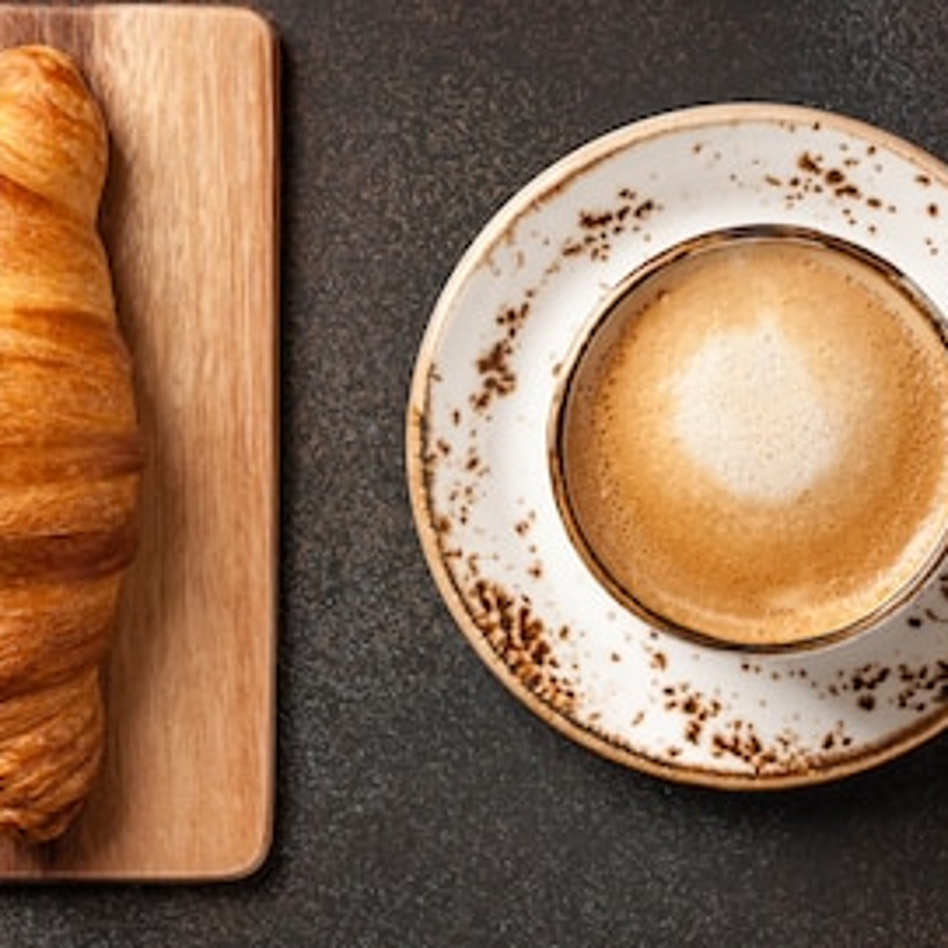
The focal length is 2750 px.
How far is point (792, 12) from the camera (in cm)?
65.6
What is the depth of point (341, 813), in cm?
65.8
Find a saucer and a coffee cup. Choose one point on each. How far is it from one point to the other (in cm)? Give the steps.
Saucer: at (526, 526), depth ≈ 61.5 cm
Coffee cup: at (781, 442), depth ≈ 56.2 cm
Gap in the image plane ≈ 5.3 cm
Depth gap = 61.5 − 56.2 = 5.3 cm
Total distance = √(gap in the image plane² + depth gap²) = √(5.3² + 5.3²) = 7.5 cm
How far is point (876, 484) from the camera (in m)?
0.568
